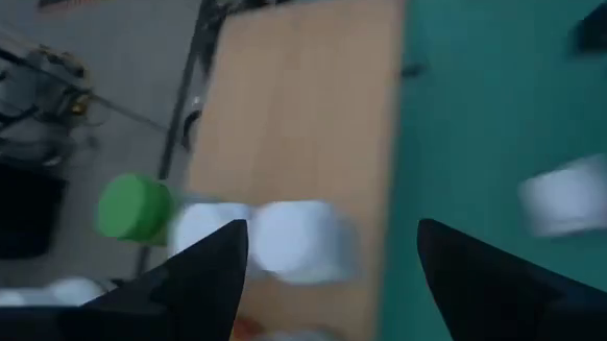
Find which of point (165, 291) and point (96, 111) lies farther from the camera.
Point (96, 111) is the farther one.
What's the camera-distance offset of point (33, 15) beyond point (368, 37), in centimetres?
Just about 262.0 centimetres.
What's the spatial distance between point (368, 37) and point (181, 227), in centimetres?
About 21.8 centimetres apart.
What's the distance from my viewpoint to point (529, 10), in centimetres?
The camera is 38.6 centimetres from point (529, 10).
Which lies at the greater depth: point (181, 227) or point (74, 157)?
Point (74, 157) lies farther out.
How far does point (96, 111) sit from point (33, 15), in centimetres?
Best guess: 159.9 centimetres.
